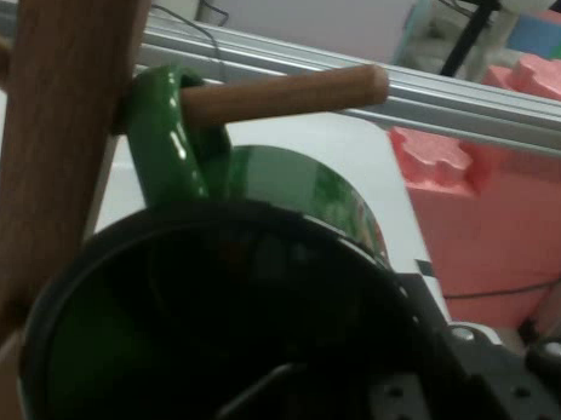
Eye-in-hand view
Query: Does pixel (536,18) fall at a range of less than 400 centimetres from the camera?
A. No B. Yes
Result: B
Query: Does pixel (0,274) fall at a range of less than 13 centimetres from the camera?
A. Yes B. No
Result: B
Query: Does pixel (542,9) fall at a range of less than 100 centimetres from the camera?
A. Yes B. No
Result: B
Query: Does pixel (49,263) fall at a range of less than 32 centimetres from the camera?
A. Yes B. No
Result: A
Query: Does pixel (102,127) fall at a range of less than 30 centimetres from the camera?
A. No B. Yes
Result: B
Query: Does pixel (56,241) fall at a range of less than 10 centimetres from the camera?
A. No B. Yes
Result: A
